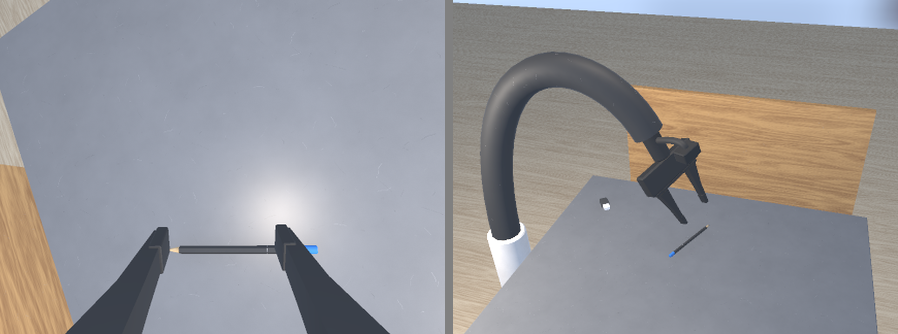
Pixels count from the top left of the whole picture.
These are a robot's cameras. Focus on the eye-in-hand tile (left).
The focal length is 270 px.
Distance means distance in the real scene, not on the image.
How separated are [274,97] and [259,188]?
9.4 cm

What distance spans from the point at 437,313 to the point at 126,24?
43.6 cm

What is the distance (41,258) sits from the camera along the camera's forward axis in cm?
64.9

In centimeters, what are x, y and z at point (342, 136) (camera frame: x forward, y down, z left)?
(26.0, -2.9, -11.5)

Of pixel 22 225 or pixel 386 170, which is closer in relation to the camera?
pixel 386 170

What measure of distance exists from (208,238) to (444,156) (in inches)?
8.91

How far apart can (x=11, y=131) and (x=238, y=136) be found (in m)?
1.305

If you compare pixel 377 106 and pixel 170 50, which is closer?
pixel 377 106

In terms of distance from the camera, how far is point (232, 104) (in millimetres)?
292

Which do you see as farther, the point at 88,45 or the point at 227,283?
the point at 88,45

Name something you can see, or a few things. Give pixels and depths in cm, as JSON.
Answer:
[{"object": "pencil", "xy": [234, 250], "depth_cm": 26.4}]

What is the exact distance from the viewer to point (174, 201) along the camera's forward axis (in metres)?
0.294

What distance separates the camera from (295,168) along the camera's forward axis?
26.7 cm

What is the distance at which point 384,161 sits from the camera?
24.8cm

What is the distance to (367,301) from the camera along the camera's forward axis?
23.7cm

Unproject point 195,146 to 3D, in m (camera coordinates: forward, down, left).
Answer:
(0.296, -0.022, 0.030)

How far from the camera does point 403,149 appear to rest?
245 millimetres

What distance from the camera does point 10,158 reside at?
1.169 m
